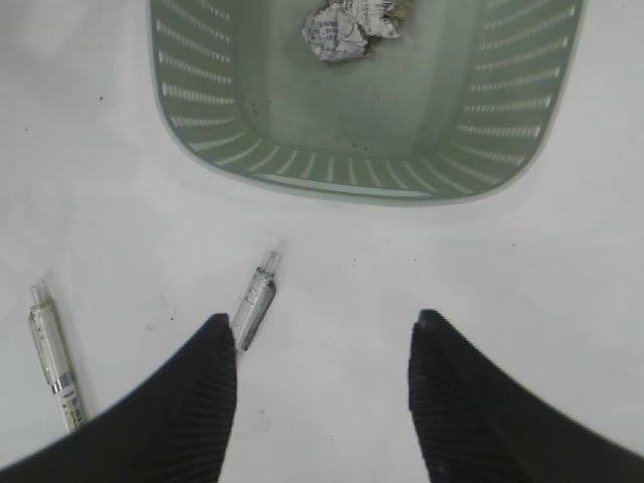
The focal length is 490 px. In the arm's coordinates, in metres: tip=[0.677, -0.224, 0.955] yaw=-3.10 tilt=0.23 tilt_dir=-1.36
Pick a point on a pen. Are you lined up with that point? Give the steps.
Pen: at (43, 319)
Where the gripper would land: (325, 210)
Gap right in the picture ≈ -0.159 m
Gap up in the picture ≈ -0.060 m
Picture right, in the arm's axes = (cos(yaw), sin(yaw)) = (cos(-3.10), sin(-3.10)) = (-0.999, -0.042)
Picture up, in the arm's axes = (-sin(yaw), cos(yaw)) = (0.042, -0.999)
Move = gap right * picture right + gap up * picture up = -0.159 * (-0.999, -0.042) + (-0.060) * (0.042, -0.999) = (0.156, 0.067) m
Target = tip + move = (0.677, -0.224) + (0.156, 0.067) = (0.833, -0.157) m
Length of the move = sqrt(0.156^2 + 0.067^2) = 0.170 m
Lined up (within 0.02 m)? 0.170 >= 0.02, so no
